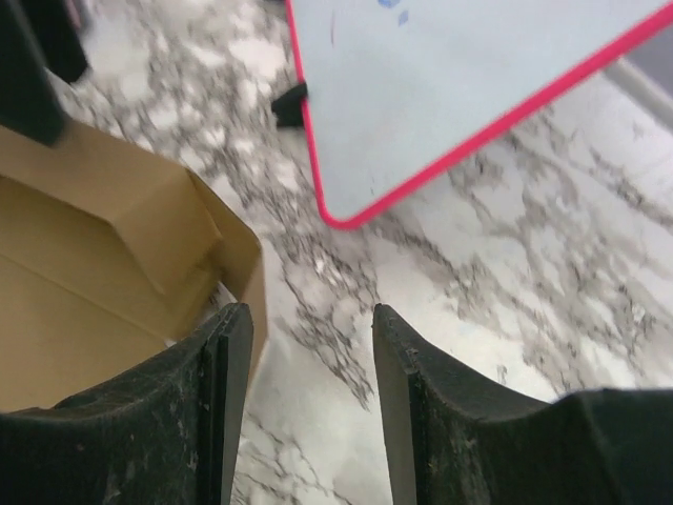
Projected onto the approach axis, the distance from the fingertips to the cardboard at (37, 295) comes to 3.1 in.
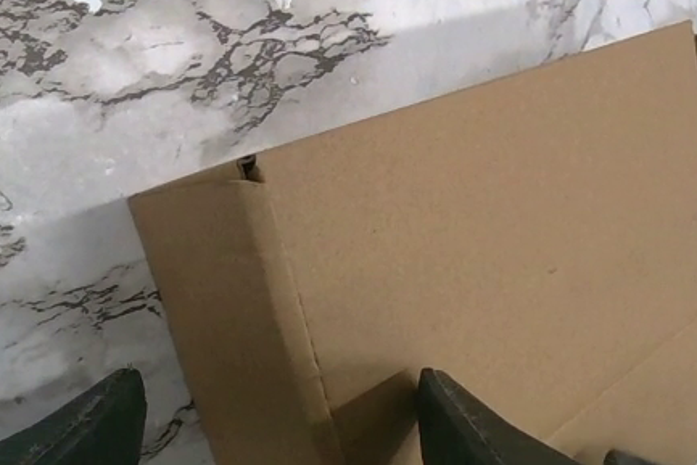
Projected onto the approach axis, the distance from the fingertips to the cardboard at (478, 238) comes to 1.2 in.
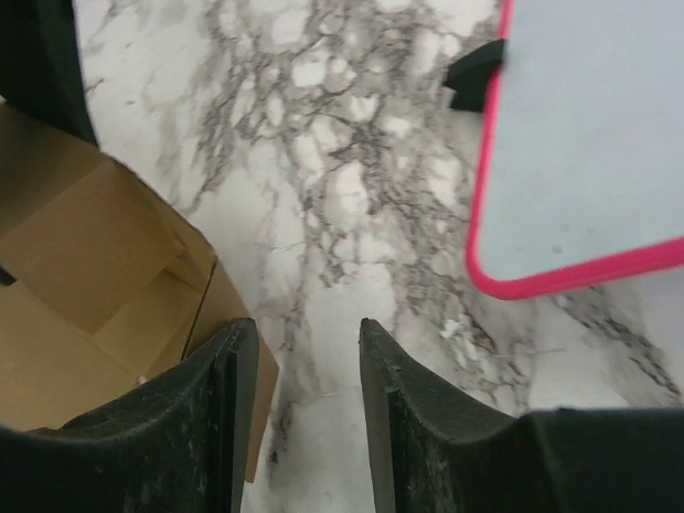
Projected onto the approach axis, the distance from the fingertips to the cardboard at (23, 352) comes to 1.6 in.
